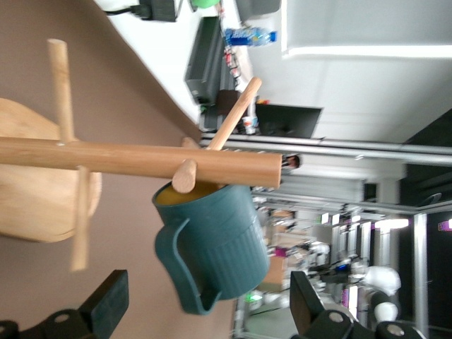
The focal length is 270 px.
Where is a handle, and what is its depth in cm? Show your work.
Position in the image: (195, 304)
Edges: (167, 224), (206, 313)
Size in pixels = √((206 - 167)² + (313 - 224)²) = 97 px
Real size ≈ 7.2 cm
Distance from the camera = focal length · real size / size in pixels = 270 · 7.2 / 97 = 20.0 cm
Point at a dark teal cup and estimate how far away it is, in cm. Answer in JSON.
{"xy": [210, 248], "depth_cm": 20.8}
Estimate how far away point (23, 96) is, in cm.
31.0
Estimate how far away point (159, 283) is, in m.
0.694
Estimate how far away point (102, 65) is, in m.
0.434
